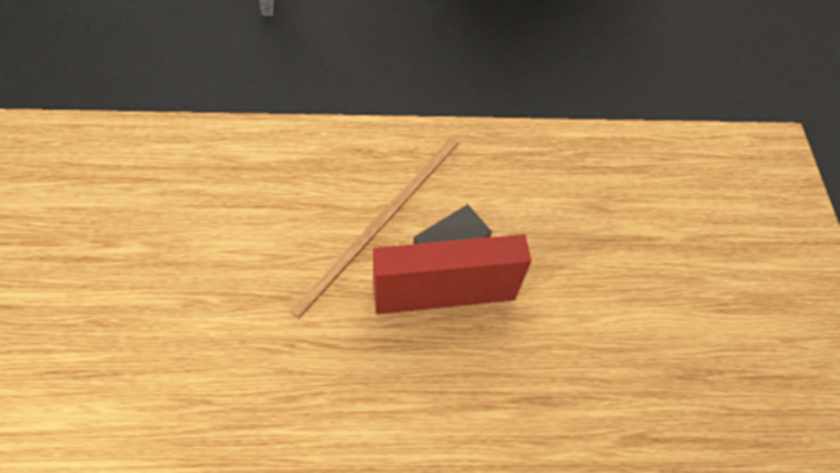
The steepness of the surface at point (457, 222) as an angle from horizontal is 0 deg.
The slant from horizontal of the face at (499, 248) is 0 deg.
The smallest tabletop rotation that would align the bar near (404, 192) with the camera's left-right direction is 53 deg.
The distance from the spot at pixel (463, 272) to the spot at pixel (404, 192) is 162 millimetres.
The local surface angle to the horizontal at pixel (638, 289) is 0 deg.
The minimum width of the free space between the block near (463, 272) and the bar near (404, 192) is 38 millimetres.
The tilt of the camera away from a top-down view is 30 deg.
